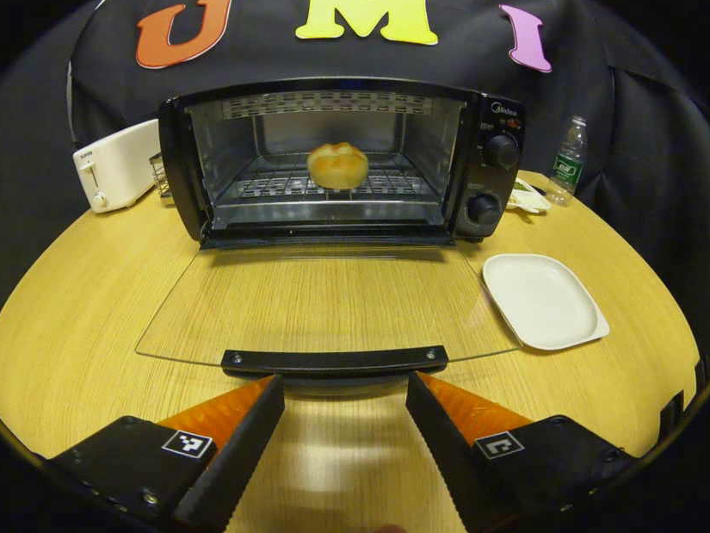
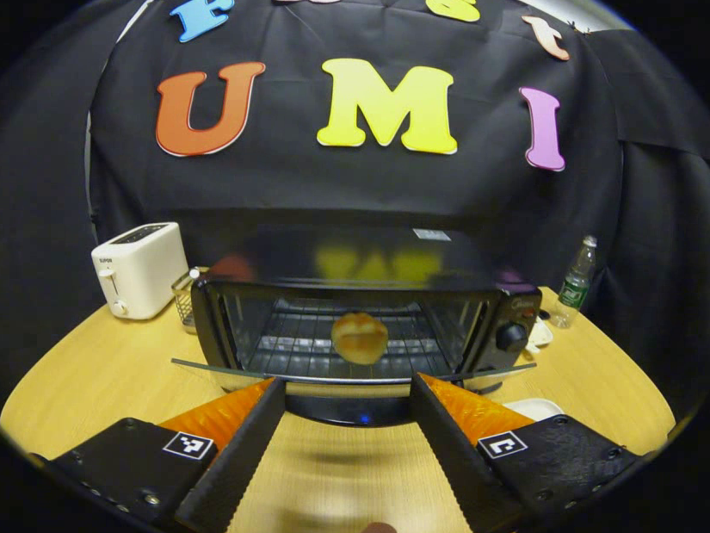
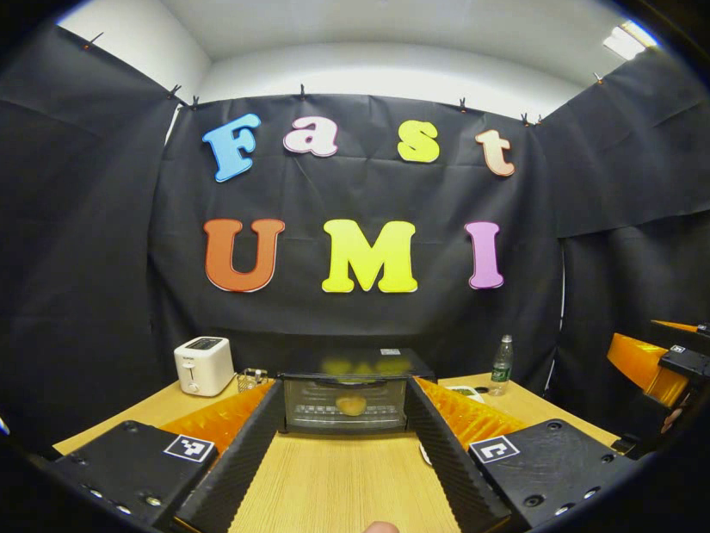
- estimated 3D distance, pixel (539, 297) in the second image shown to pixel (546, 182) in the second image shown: 59.0 cm
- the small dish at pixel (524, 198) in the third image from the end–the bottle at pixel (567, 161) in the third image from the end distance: 13.5 cm
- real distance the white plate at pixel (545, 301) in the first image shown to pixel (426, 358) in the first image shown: 16.6 cm
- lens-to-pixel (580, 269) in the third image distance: 88.5 cm
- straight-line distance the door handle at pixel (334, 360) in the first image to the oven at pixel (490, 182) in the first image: 22.0 cm
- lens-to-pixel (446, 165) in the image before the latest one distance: 58.5 cm
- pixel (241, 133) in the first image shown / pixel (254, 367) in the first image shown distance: 33.0 cm
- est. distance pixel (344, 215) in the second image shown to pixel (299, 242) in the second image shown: 32.4 cm
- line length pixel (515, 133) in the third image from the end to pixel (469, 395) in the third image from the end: 23.8 cm
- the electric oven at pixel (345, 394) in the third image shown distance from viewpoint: 52.1 cm
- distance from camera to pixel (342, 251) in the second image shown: 27.6 cm
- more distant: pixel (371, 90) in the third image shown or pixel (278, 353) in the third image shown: Pixel (371, 90) in the third image shown
